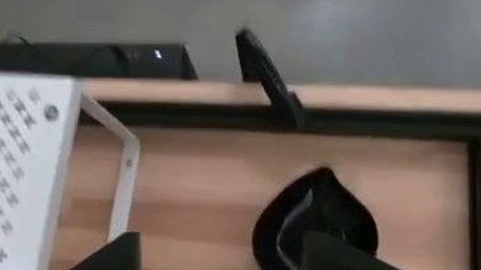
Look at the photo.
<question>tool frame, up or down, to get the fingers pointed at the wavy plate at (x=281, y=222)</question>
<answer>down</answer>
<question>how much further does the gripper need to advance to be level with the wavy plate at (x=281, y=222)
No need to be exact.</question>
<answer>8 in</answer>
